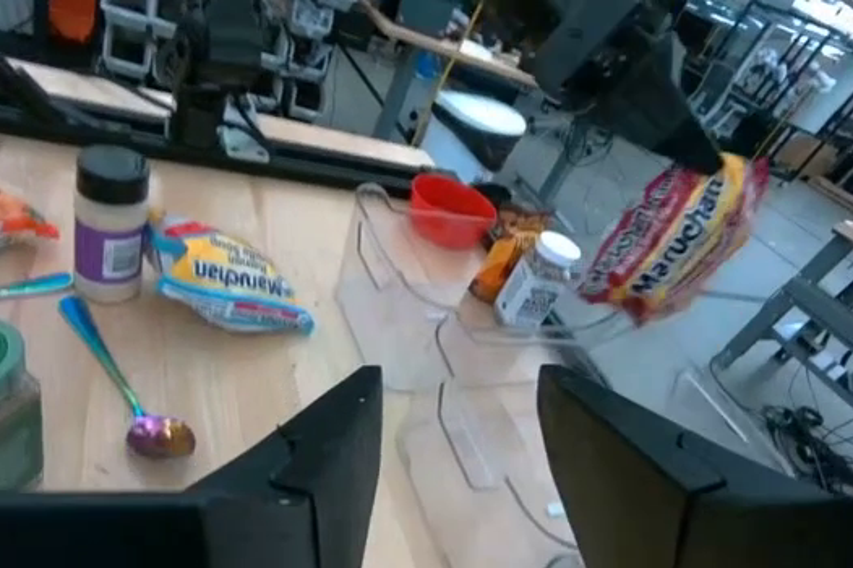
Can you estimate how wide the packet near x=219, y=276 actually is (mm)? 67
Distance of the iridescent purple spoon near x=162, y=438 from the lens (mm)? 318
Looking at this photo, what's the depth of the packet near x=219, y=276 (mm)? 381
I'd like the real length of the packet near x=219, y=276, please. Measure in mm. 143
